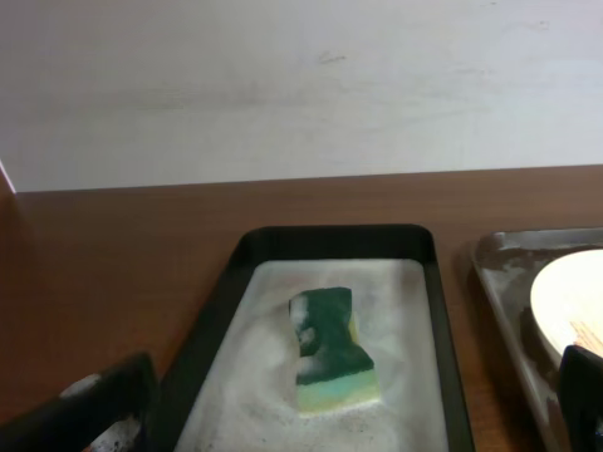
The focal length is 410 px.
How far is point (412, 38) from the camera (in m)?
0.526
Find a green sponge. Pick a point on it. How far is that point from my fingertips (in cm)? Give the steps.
Where the fingertips would meet: at (355, 371), depth ≈ 9.5 cm
Green sponge: at (336, 381), depth ≈ 26.6 cm
Forward = object depth - fingertip depth = 26.6 - 9.5 = 17.1 cm
Right of the fingertips ≈ -1.5 cm
Down from the fingertips ≈ 6.6 cm
Distance = √(forward² + right² + down²) = √(17.1² + (-1.5)² + 6.6²) = 18.4 cm
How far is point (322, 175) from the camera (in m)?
0.623
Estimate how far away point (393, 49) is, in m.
0.533
